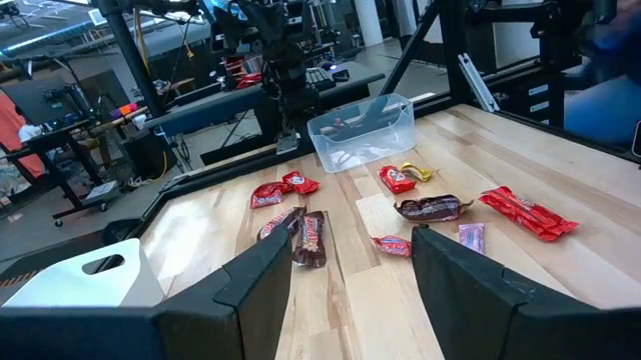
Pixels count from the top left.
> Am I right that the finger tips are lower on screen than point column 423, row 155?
yes
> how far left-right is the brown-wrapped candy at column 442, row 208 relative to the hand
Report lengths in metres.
right: 0.126 metres
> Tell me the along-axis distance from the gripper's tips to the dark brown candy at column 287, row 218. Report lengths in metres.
about 0.314 metres
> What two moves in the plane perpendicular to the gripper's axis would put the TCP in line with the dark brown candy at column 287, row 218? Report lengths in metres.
left: 0.061 metres, down: 0.146 metres
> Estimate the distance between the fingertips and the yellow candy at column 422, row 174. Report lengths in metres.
about 0.400 metres
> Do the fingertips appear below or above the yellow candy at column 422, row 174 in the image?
below
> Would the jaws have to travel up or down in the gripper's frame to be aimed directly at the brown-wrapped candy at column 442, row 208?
down
